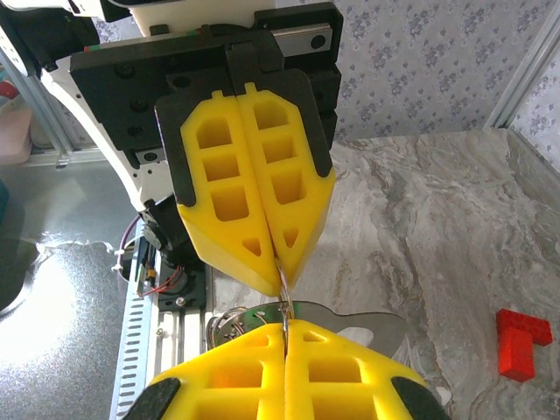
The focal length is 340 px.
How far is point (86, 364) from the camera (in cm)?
45.5
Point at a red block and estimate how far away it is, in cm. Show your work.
Position in the image: (516, 365)
Endpoints: (516, 329), (516, 380)
Span in the image = 380 − 329 = 51 px
Real span ≈ 6.4 cm
Distance from the camera = focal length × real span ÷ span in the image = 340 × 6.4 ÷ 51 = 42.7 cm
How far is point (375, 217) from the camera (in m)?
0.630
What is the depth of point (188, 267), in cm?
53.6
